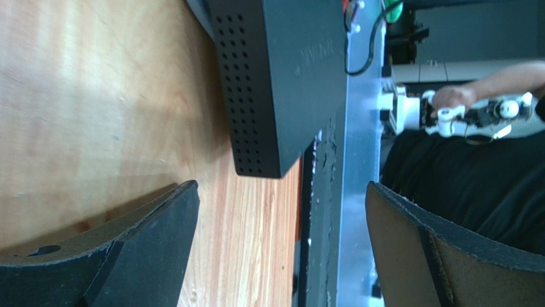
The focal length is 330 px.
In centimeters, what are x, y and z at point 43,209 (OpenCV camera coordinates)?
(-6.6, 1.6, 9.7)

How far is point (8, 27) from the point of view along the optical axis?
87 mm

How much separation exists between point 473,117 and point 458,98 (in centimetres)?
7.2

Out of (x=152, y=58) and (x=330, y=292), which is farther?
(x=330, y=292)

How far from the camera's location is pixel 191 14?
6.05 inches

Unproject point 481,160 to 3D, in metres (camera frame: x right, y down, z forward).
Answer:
(0.557, 0.019, 0.853)

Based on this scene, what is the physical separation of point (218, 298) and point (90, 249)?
12.5 centimetres

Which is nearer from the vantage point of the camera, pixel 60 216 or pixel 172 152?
pixel 60 216

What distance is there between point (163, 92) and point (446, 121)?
0.968 m

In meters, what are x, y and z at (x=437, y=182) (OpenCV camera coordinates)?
(0.454, 0.081, 0.889)

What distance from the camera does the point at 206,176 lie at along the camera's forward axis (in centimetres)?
17.0

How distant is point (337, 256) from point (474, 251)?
38.0 cm

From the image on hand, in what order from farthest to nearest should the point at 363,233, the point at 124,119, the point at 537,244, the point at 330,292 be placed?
the point at 537,244 → the point at 363,233 → the point at 330,292 → the point at 124,119

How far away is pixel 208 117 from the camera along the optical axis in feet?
0.554

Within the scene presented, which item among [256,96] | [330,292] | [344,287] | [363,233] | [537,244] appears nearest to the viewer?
[256,96]

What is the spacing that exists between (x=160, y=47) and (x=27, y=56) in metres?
0.053

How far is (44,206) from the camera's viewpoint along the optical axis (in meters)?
0.098

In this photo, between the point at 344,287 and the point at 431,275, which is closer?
the point at 431,275

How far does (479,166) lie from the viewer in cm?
85.0

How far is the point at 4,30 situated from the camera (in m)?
0.087

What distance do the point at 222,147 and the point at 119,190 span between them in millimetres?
69

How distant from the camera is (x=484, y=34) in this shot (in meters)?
3.872

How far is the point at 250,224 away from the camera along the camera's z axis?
21.5 centimetres
